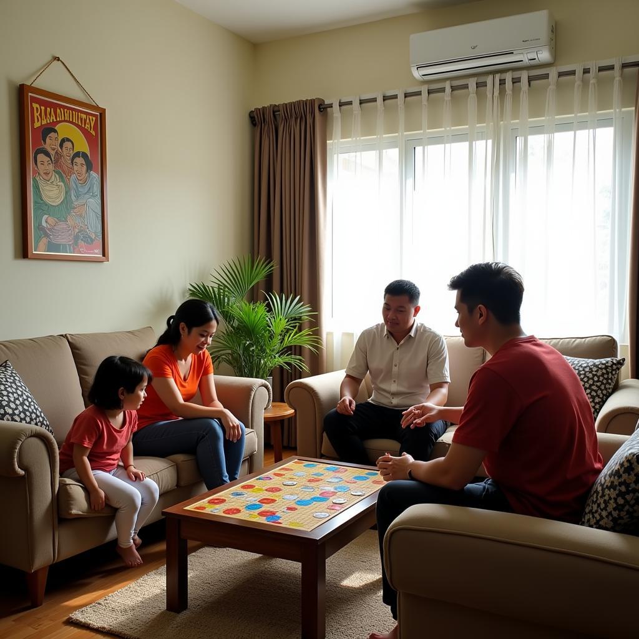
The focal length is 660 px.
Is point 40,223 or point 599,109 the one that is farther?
point 599,109

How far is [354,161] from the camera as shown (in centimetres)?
450

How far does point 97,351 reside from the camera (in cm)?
325

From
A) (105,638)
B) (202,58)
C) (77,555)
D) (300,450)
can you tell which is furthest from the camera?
(202,58)

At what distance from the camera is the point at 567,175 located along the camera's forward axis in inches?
151

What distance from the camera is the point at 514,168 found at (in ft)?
13.1

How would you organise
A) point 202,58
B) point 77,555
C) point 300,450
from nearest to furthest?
point 77,555 → point 300,450 → point 202,58

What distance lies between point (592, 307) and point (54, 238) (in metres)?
2.94

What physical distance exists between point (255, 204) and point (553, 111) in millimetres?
2100

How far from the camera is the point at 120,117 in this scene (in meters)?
3.69

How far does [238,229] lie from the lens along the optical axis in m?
4.77

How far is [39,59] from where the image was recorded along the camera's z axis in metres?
3.19

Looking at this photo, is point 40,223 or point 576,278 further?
point 576,278

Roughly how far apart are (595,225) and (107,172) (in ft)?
8.99

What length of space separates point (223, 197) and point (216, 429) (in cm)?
210

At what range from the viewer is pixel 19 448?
7.22ft

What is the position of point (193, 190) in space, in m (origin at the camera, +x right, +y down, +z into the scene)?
(-0.82, -0.83, 4.28)

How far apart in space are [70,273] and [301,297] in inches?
66.1

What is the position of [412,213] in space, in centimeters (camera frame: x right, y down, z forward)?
(60, -68, 429)

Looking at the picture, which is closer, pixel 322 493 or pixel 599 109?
pixel 322 493

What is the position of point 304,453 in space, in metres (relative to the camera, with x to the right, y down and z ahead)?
(-0.08, 0.70, 3.44)

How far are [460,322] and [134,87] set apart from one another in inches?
108

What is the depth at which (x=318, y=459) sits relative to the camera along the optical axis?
2980mm
